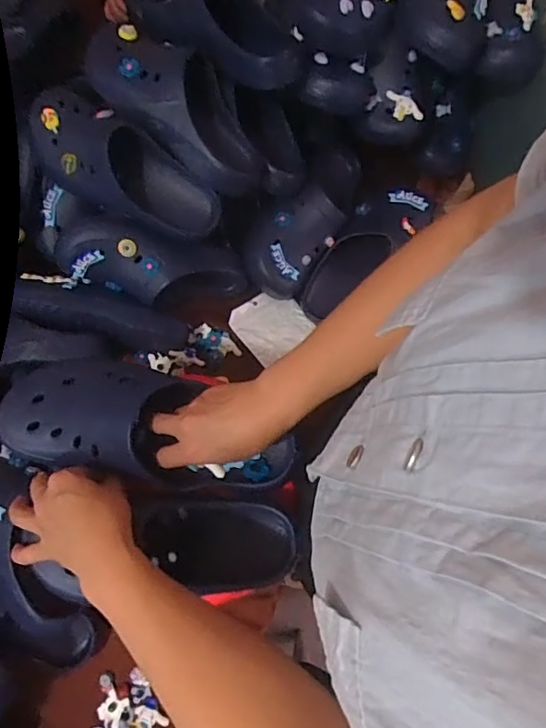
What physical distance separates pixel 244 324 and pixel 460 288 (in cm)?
61.7

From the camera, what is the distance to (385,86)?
783 mm

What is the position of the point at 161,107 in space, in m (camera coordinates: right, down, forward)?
(-0.148, -0.343, 0.691)

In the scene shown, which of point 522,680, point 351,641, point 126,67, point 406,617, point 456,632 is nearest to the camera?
point 522,680

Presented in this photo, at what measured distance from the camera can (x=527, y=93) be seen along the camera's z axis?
74.1 centimetres

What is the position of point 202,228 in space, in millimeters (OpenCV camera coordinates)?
(-101, -194, 744)

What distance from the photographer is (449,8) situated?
27.05 inches

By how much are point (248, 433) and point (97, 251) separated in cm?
41.7

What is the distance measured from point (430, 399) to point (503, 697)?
0.117 metres

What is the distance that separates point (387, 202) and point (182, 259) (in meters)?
0.359

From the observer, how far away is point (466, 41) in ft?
2.368

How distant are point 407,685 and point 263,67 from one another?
716mm

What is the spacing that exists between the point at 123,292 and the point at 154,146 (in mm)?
215

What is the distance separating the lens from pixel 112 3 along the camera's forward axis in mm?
1013

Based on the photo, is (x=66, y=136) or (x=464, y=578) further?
(x=66, y=136)

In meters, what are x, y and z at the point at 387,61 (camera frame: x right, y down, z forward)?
(0.171, -0.450, 0.770)

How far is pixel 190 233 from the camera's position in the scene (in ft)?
2.444

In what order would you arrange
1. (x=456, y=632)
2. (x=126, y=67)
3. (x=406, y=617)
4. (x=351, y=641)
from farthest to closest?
1. (x=126, y=67)
2. (x=351, y=641)
3. (x=406, y=617)
4. (x=456, y=632)

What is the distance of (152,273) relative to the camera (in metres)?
0.752

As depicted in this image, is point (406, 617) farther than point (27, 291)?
No

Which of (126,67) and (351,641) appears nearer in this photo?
(351,641)

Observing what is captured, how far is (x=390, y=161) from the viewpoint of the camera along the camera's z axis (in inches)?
36.99

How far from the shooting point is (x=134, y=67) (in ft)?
2.279
